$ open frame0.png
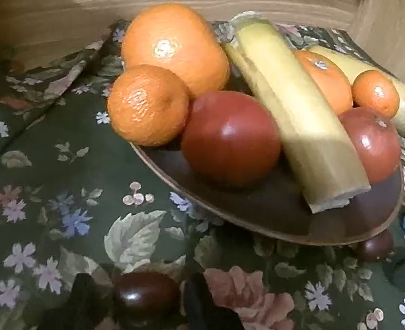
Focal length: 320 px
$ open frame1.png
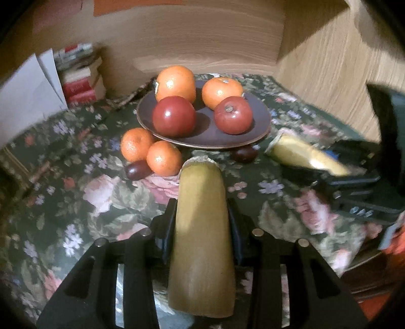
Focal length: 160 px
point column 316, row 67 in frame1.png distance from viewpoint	10.8 inches
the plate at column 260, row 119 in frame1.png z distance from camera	8.4 inches
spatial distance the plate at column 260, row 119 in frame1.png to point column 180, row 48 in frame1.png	10.6 inches
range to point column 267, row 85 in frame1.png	15.3 inches
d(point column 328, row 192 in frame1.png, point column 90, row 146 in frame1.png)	10.9 inches
